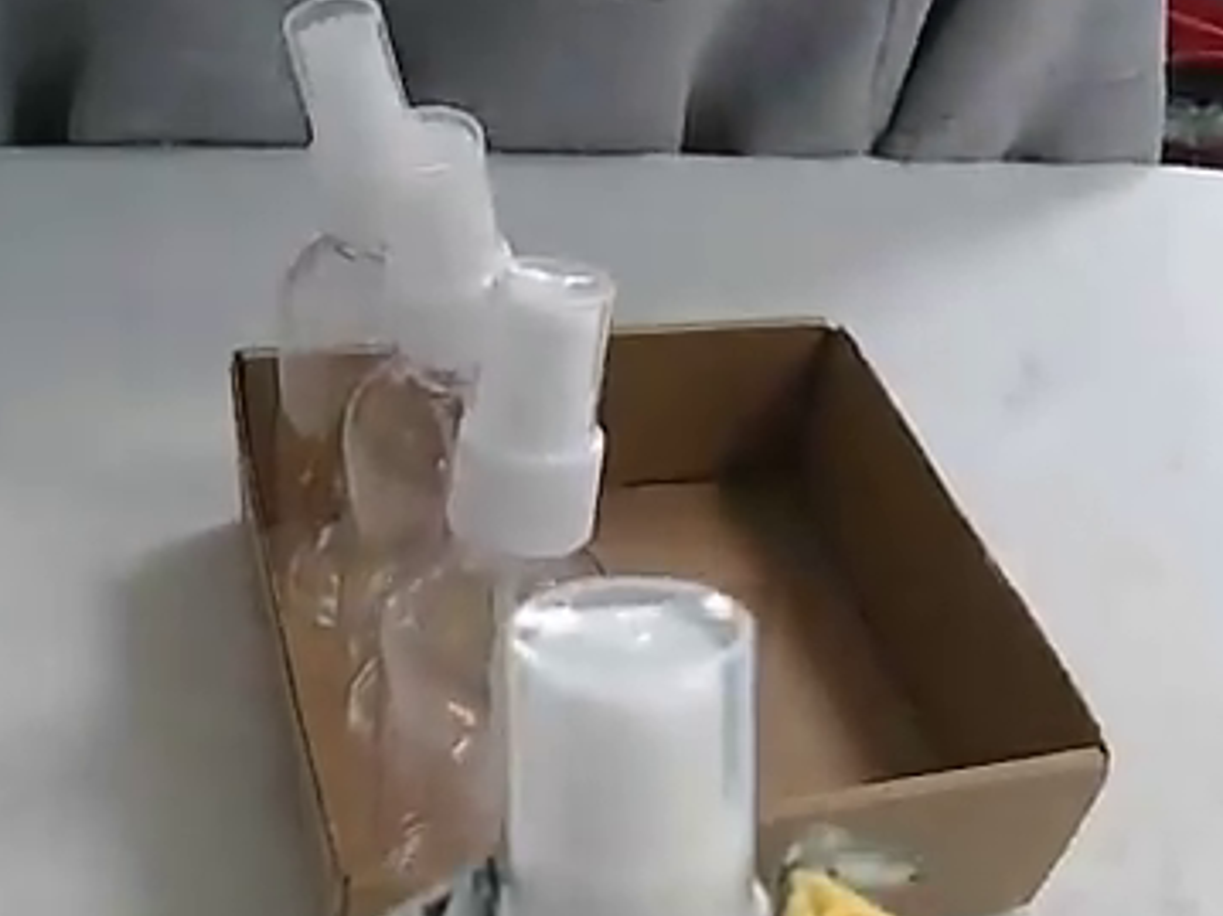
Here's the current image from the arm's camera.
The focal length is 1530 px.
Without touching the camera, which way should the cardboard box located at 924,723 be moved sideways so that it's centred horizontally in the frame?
left

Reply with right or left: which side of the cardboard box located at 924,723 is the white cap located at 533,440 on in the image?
left

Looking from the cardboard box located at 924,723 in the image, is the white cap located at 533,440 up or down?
up

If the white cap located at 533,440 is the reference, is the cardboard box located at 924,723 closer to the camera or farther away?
farther

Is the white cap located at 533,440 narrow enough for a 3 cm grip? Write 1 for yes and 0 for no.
1

